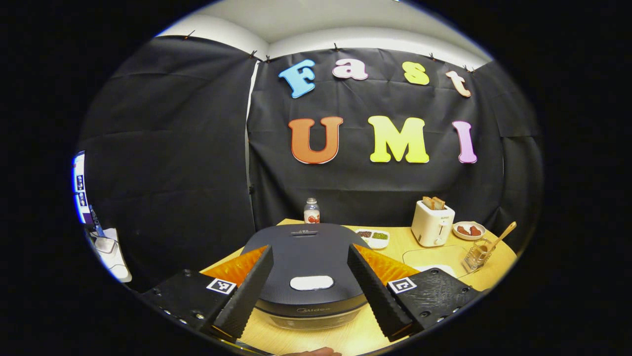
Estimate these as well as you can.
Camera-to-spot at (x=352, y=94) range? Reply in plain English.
Close to 755 millimeters.
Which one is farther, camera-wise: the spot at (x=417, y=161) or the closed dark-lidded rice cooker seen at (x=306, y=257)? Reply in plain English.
The spot at (x=417, y=161) is deeper.
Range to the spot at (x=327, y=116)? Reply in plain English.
Its depth is about 801 millimeters.
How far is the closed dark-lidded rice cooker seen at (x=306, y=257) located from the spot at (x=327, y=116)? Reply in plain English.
Roughly 790 millimeters in a straight line.
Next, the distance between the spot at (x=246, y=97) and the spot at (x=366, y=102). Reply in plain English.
I get 757 millimeters.
